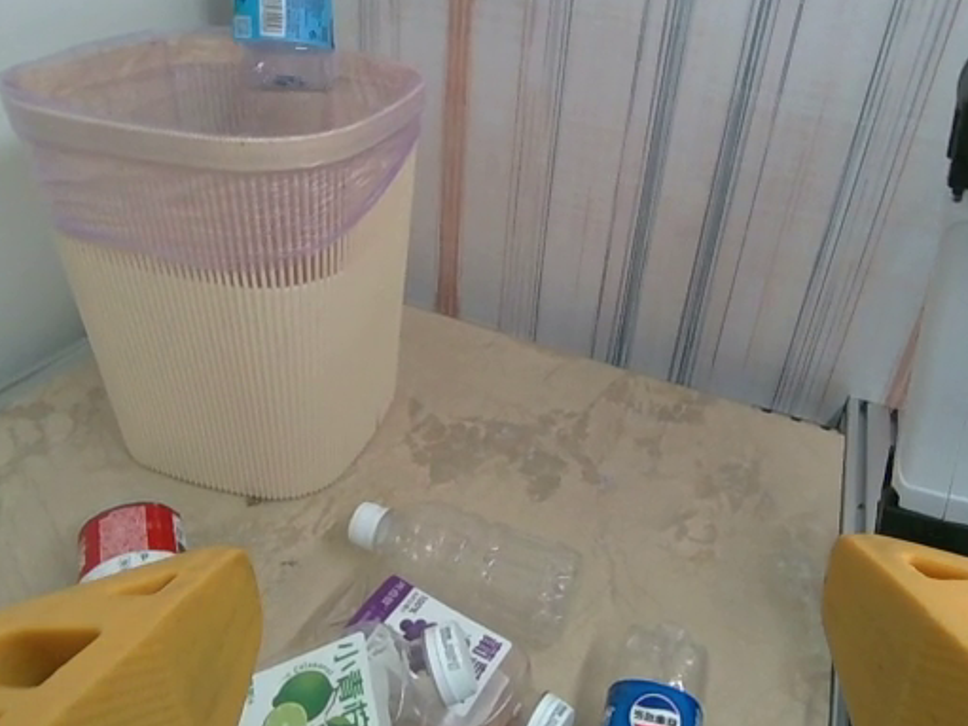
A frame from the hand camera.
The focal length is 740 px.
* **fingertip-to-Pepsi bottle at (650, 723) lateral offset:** Right by 6.3 centimeters.
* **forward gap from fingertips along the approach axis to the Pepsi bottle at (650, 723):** 18.6 centimeters.
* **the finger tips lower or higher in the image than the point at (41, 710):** Higher.
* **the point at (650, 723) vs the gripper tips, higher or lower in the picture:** Lower.
